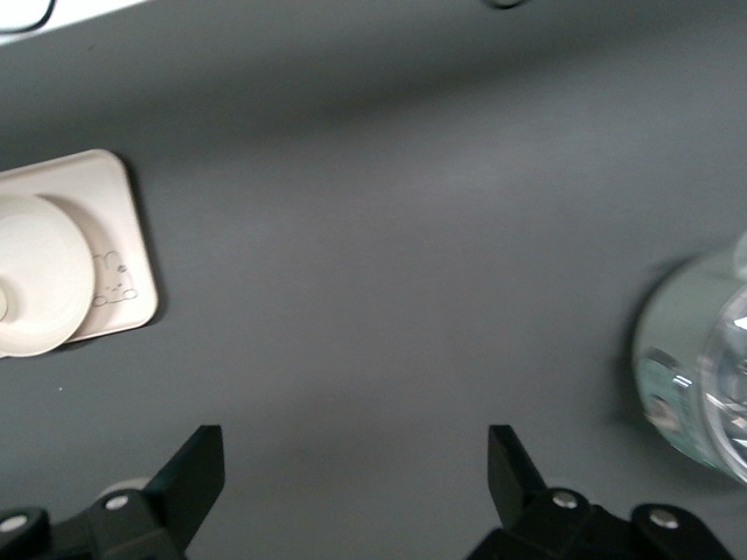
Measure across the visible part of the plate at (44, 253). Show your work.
Actual size: about 19.0 cm
Opposite edges: (47, 201), (47, 350)
Apparent size = 350 - 201 = 149 px
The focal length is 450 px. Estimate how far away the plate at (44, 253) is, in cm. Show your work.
Distance from the camera = focal length * actual size / apparent size = 450 * 19.0 / 149 = 57.4 cm
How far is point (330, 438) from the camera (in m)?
0.573
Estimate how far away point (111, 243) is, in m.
0.563
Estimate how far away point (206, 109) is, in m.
0.547
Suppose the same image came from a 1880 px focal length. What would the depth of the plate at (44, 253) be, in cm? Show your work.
Distance from the camera = focal length * actual size / apparent size = 1880 * 19.0 / 149 = 239.7 cm
